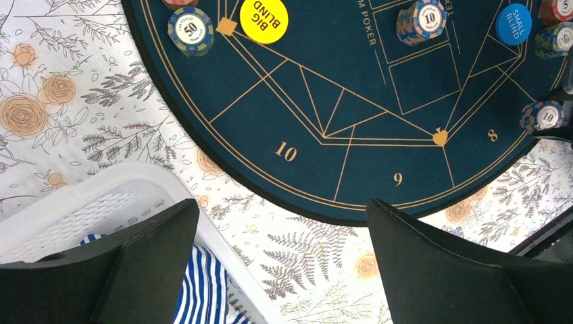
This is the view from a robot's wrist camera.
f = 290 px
The separation between the fingertips and the blue disc at (514, 17) measures 16.3 in.
The distance from the fingertips to the yellow disc at (263, 16) is 9.1 in.
Relative to the gripper, the white basket at (84, 199) is on the left.
The forward offset of the white basket at (84, 199) from the gripper's fingertips along the gripper's pointing direction is 1.2 in.
